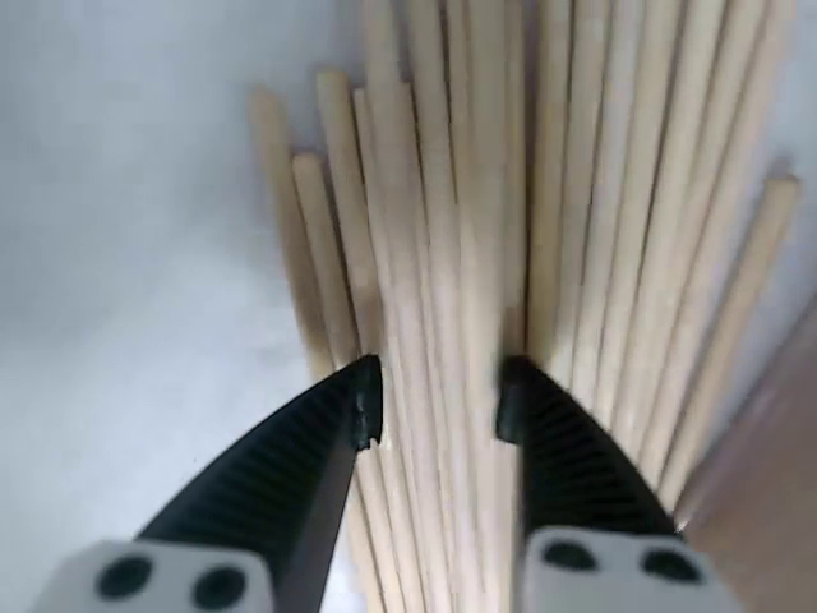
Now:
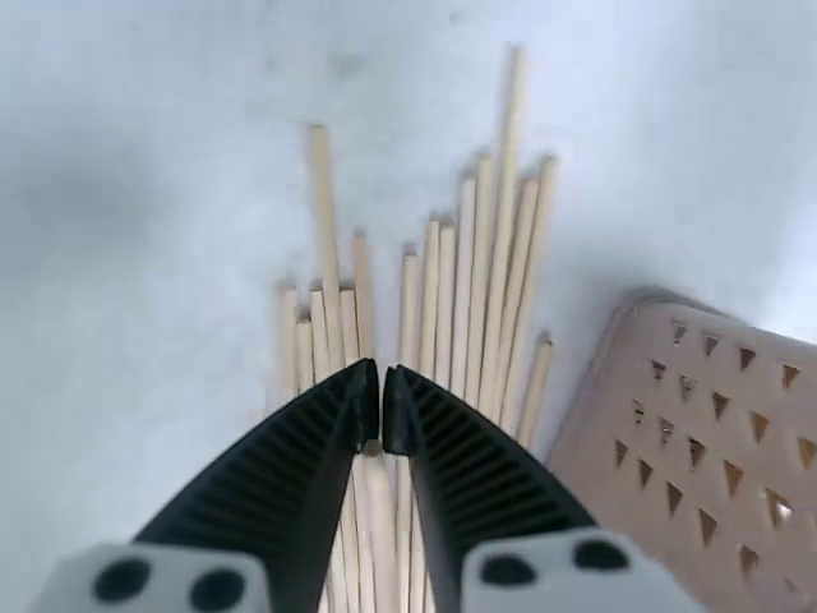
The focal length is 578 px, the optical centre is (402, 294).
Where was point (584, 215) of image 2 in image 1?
out of view
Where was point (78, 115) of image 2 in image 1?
out of view
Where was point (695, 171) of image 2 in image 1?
out of view
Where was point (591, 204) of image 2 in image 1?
out of view
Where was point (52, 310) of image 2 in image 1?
out of view
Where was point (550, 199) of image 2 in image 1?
out of view
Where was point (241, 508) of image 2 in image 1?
on the gripper
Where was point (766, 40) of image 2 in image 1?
out of view
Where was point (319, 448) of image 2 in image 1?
on the gripper
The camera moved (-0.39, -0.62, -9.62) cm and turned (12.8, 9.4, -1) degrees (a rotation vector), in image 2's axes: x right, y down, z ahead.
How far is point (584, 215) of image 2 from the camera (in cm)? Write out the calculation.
Same point in image 1: out of view, so can't triangulate
Estimated depth ≈ 22.5 cm
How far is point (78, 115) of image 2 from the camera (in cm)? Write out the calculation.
Same point in image 1: out of view, so can't triangulate
Estimated depth ≈ 18.5 cm
